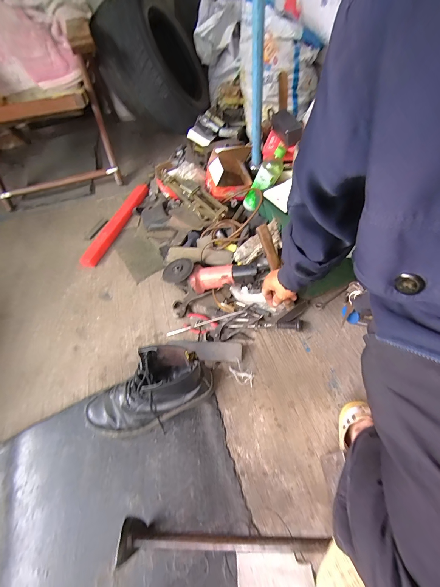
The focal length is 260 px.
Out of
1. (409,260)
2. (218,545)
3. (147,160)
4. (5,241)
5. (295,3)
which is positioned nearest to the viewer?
(409,260)

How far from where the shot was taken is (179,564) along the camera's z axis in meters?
0.44

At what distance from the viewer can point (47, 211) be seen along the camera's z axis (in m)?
1.00

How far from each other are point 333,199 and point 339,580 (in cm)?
48.0

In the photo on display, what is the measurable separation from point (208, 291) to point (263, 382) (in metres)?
0.29

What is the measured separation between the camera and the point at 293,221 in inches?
16.28

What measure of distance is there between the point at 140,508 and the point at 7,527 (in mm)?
241

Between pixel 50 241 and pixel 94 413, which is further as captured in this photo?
pixel 50 241

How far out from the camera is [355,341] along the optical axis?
64.8cm

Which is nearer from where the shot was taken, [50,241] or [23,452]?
[23,452]

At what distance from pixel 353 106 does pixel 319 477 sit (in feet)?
1.91

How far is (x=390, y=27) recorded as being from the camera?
0.13m

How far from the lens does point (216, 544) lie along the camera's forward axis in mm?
380

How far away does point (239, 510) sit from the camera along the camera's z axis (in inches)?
18.75

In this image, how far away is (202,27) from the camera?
0.85 meters

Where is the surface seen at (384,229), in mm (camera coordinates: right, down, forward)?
(114, -45, 181)

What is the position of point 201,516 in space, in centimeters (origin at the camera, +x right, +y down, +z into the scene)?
(-3.4, 40.1, 47.1)

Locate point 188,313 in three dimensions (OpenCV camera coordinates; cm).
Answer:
(-8.9, 5.8, 74.9)

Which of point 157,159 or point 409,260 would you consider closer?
point 409,260

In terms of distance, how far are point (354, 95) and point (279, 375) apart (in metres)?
0.56

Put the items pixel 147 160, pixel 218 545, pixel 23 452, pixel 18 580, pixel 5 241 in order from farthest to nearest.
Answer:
pixel 147 160, pixel 5 241, pixel 23 452, pixel 18 580, pixel 218 545

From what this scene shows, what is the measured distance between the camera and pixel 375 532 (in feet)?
0.66

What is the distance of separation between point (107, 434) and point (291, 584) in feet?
1.32
